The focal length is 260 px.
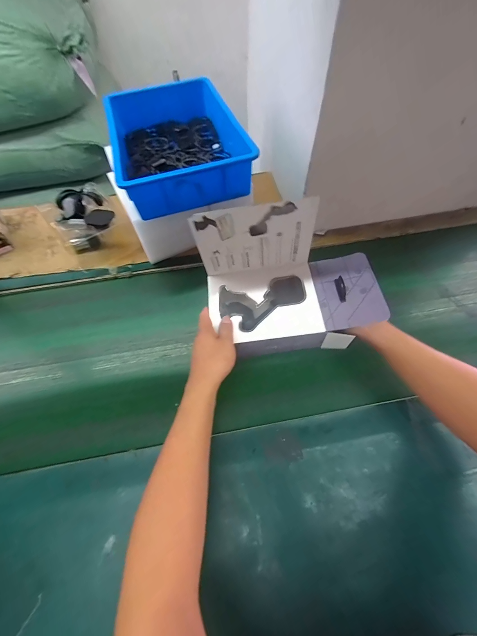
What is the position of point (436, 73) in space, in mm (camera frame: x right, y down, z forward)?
(685, -846, 899)

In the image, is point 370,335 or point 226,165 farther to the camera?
point 226,165

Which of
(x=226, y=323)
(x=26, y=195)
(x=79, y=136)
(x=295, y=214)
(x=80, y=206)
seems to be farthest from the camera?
(x=26, y=195)

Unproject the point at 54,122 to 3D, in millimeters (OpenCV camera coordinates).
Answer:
(-834, -888, 1177)

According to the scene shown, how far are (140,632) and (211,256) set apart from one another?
455 millimetres

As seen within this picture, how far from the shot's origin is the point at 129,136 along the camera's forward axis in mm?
721

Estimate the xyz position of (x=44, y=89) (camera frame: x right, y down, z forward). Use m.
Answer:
(-0.788, -0.930, 1.054)

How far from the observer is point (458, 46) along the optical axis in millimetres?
773

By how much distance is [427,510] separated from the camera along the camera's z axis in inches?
15.22

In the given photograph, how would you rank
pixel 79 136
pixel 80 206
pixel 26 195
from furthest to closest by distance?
pixel 26 195
pixel 79 136
pixel 80 206

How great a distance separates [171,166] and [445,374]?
0.662 meters

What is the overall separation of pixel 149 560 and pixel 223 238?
0.416 m

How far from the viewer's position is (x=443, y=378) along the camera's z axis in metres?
0.358

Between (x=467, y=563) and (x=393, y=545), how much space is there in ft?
0.321

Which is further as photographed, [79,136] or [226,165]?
[79,136]

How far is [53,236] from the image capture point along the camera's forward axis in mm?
733

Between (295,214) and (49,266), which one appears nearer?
(295,214)

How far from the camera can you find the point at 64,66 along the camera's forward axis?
1057 mm

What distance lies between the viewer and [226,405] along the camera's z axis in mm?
468

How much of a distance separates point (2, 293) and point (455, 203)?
1680mm

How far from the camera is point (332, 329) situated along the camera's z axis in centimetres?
43.5

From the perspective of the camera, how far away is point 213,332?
44.0cm

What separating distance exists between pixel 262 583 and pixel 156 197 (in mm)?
640
